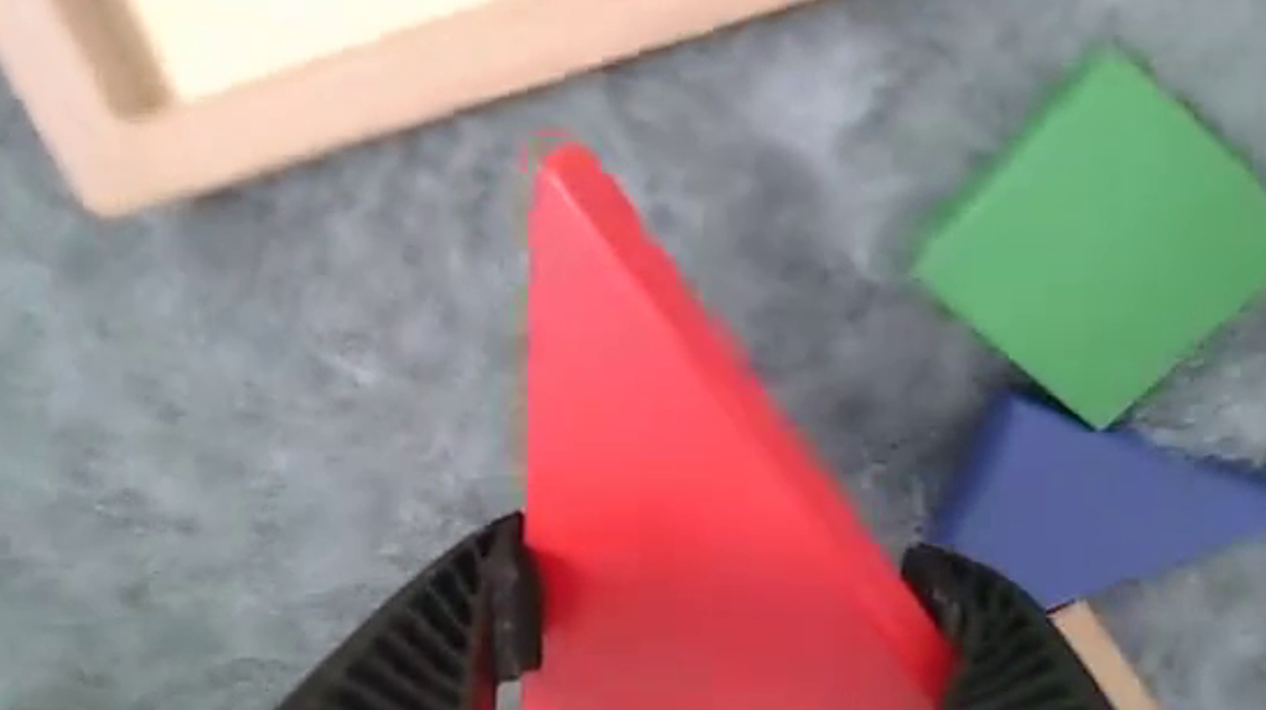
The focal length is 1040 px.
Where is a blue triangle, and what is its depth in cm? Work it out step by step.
Pixel: (1093, 500)
Edge pixels: (1091, 596), (1143, 435)
Size in the image = sqrt((1143 - 1091)^2 + (596 - 435)^2) = 169 px
Physical size ≈ 2.6 cm
Depth = focal length * physical size / size in the image = 1040 * 2.6 / 169 = 16.0 cm
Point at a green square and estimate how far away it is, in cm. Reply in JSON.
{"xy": [1116, 241], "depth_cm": 13.3}
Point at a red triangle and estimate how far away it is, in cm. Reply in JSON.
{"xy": [676, 537], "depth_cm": 10.8}
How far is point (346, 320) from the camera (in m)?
0.145
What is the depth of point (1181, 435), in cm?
15.6
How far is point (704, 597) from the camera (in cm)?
11.1
